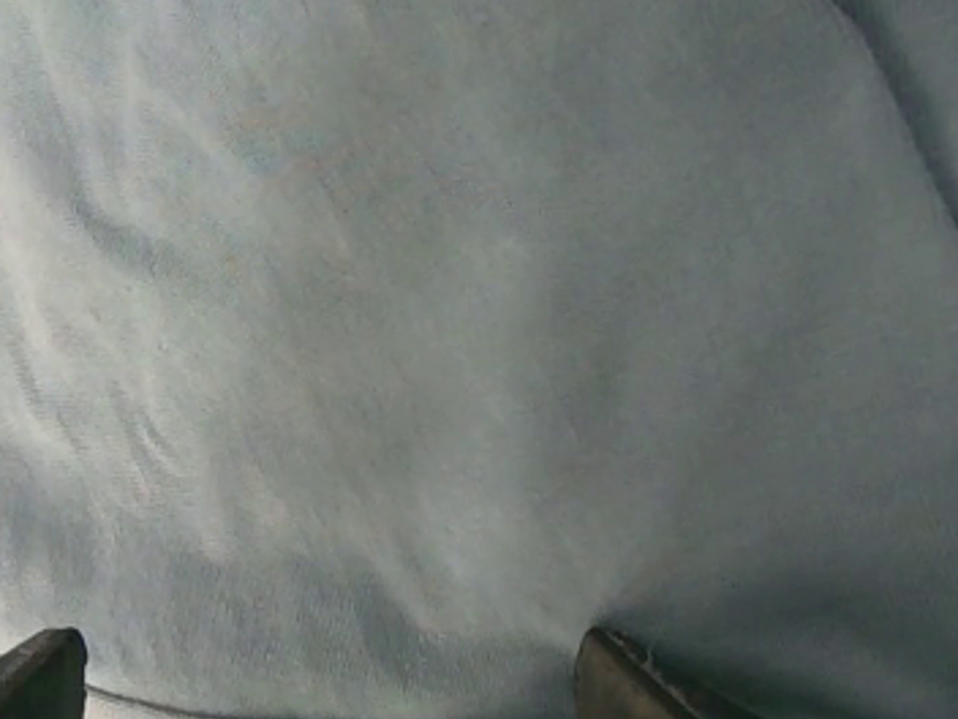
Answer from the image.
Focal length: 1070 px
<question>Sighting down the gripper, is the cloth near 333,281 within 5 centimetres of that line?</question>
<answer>yep</answer>
